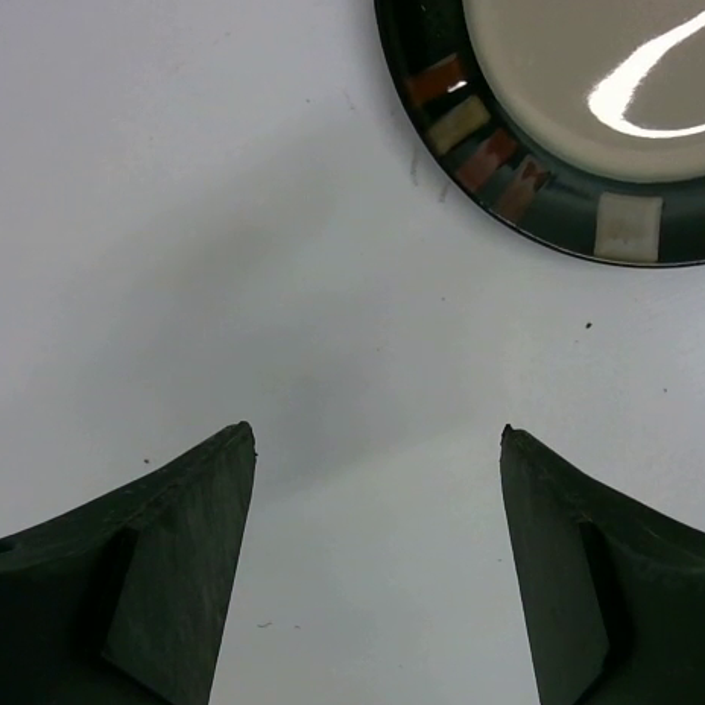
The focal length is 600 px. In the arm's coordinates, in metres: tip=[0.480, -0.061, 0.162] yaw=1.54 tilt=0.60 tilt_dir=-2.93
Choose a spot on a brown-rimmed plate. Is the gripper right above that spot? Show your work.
Brown-rimmed plate: at (565, 76)
Going straight down, the gripper lands at: (436, 320)
Gap right in the picture ≈ 0.052 m
Gap up in the picture ≈ 0.104 m
Picture right, in the arm's axes = (cos(yaw), sin(yaw)) = (cos(1.54), sin(1.54)) = (0.031, 1.000)
Picture up, in the arm's axes = (-sin(yaw), cos(yaw)) = (-1.000, 0.031)
Move = gap right * picture right + gap up * picture up = 0.052 * (0.031, 1.000) + 0.104 * (-1.000, 0.031) = (-0.102, 0.055) m
New position = tip + move = (0.480, -0.061) + (-0.102, 0.055) = (0.378, -0.006) m
Length of the move = sqrt((-0.102)^2 + 0.055^2) = 0.116 m
Lined up (within 0.02 m)? 0.116 >= 0.02, so no
